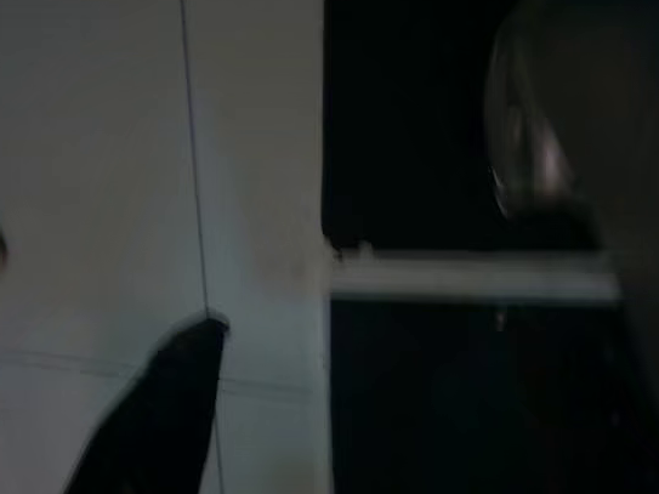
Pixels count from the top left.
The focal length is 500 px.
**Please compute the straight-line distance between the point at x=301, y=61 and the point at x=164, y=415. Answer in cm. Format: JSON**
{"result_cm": 36}

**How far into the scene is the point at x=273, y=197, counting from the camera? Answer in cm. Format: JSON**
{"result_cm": 42}

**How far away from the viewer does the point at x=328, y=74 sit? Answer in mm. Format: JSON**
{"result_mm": 388}

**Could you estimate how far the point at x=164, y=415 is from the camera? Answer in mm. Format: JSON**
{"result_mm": 72}

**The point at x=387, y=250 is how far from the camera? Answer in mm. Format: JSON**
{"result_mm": 399}

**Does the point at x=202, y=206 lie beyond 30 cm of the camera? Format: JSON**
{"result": true}

